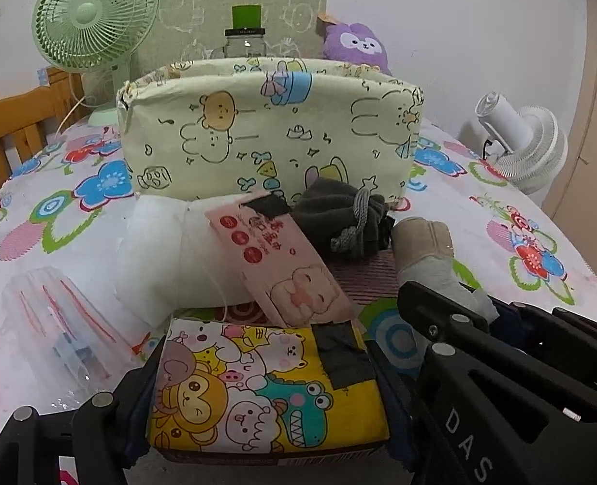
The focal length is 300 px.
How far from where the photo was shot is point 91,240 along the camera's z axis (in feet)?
0.585

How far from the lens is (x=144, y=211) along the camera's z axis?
149mm

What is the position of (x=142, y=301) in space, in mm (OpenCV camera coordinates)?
(-73, 27, 125)

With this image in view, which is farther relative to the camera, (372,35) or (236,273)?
(372,35)

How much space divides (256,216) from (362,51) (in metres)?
0.520

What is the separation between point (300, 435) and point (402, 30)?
0.789 meters

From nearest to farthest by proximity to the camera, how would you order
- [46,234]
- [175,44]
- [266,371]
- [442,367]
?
1. [442,367]
2. [266,371]
3. [46,234]
4. [175,44]

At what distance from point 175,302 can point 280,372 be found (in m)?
0.069

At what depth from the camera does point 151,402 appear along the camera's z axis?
70 mm

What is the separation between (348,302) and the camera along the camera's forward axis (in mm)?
144

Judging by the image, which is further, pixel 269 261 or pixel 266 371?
pixel 269 261

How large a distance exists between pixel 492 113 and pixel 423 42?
0.241 metres

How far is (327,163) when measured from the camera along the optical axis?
190 mm

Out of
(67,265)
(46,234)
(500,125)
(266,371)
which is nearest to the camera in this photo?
(266,371)

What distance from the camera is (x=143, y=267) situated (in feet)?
0.414

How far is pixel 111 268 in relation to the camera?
0.160 meters

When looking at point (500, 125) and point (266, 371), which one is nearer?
point (266, 371)

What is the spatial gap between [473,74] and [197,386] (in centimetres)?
93.8

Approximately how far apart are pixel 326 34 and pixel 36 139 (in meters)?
0.722

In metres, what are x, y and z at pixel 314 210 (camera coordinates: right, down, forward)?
(0.009, -0.018, 0.169)

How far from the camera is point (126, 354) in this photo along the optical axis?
0.386 ft

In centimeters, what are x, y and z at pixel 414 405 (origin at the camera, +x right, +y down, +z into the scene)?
(3.4, 4.4, 7.0)

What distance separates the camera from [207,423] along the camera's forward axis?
6.9cm
